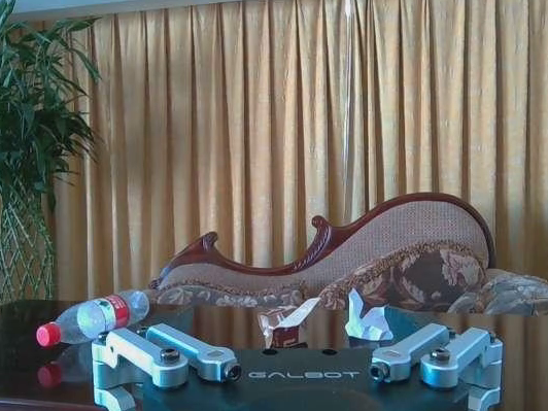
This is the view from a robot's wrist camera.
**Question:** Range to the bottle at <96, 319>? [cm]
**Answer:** 65 centimetres

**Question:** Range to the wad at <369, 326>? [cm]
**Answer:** 63 centimetres

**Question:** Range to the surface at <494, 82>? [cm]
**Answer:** 241 centimetres

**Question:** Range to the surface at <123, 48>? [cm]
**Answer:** 276 centimetres

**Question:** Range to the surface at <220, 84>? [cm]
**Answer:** 266 centimetres

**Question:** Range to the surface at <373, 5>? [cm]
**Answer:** 253 centimetres

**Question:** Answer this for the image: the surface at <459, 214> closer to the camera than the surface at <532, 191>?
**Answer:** Yes

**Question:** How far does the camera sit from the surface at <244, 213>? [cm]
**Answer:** 262 centimetres

